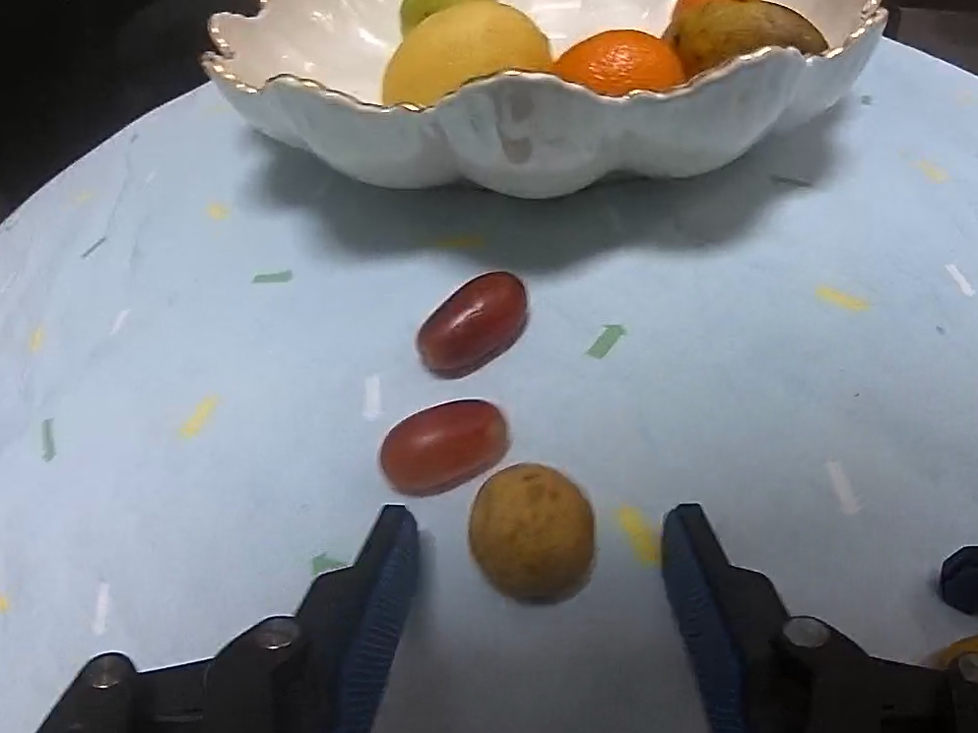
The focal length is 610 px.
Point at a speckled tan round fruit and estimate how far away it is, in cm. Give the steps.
Location: (533, 533)
Opposite edges: (532, 463), (532, 603)
Size in the image = 603 − 463 = 140 px
Real size ≈ 2.7 cm
Depth = focal length × real size / size in the image = 610 × 2.7 / 140 = 11.8 cm
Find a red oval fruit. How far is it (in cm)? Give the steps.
Location: (474, 324)
Opposite edges: (421, 362), (526, 289)
Size in the image = √((526 − 421)² + (362 − 289)²) = 128 px
Real size ≈ 3.4 cm
Depth = focal length × real size / size in the image = 610 × 3.4 / 128 = 16.2 cm
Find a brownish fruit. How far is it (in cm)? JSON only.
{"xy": [745, 27], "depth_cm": 15.5}
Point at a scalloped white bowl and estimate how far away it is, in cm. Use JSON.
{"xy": [548, 140], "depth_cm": 14.2}
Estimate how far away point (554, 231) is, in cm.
19.2
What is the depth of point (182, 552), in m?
0.127
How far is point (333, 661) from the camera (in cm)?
7.4
